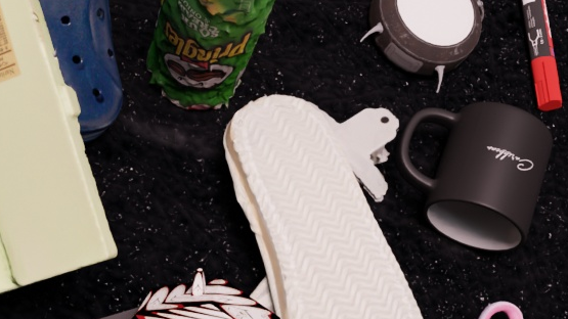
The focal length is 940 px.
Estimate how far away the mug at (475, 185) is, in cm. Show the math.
Edge pixels: (398, 156), (550, 156)
Real size ≈ 11.4 cm
Size in the image = 550 - 398 = 152 px
Depth = focal length × real size / size in the image = 940 × 11.4 / 152 = 70.5 cm
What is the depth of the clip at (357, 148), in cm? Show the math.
Edge pixels: (324, 116), (380, 201)
Real size ≈ 7.7 cm
Size in the image = √((380 - 324)² + (201 - 116)²) = 102 px
Depth = focal length × real size / size in the image = 940 × 7.7 / 102 = 71.0 cm
